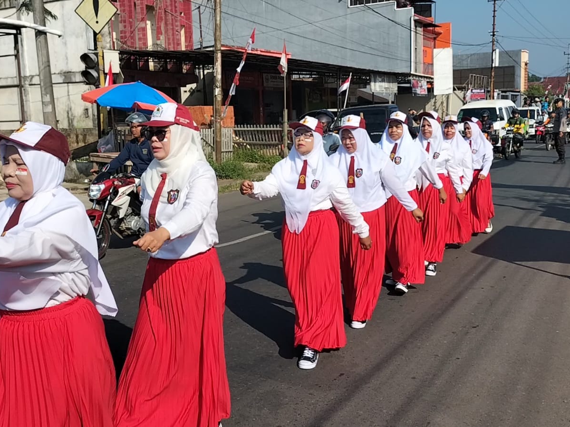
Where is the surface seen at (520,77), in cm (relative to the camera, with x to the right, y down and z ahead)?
(2763, -1595, 7151)

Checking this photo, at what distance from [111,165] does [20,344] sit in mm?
5933

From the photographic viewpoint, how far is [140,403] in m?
3.22

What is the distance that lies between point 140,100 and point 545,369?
362 inches

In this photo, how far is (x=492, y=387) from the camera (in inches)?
162

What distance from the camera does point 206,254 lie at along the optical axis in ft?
11.0

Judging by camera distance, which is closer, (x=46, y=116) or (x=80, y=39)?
(x=46, y=116)

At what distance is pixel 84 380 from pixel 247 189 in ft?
7.09

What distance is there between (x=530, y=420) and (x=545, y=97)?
65.7 meters

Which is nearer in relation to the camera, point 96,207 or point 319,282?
point 319,282

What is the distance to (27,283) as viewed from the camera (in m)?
2.41

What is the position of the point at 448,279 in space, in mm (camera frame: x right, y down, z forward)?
(1855, 756, 6903)

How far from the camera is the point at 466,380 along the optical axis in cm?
423

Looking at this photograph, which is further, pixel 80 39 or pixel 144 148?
pixel 80 39

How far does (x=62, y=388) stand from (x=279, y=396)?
1.81m

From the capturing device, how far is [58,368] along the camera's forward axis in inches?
96.1

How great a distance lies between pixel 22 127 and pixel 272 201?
10316mm

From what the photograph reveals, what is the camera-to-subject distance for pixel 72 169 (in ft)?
48.2

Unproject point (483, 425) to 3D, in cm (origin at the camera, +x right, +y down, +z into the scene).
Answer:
(118, 126, 361)

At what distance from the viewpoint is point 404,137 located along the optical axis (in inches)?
252

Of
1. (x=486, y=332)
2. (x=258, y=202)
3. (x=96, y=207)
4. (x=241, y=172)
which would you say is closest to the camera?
(x=486, y=332)

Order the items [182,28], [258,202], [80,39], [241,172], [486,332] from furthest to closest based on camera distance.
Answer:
[182,28] → [80,39] → [241,172] → [258,202] → [486,332]

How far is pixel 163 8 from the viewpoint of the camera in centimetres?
2507
